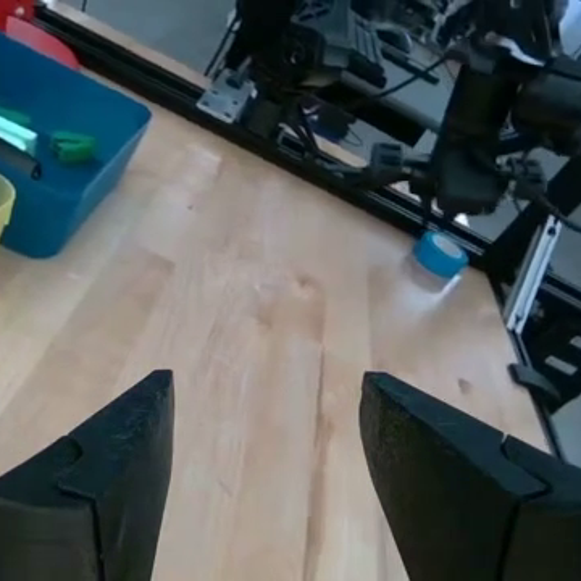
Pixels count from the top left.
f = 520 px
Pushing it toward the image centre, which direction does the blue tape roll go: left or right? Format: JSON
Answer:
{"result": "left"}
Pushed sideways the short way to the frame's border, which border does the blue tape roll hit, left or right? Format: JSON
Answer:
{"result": "right"}
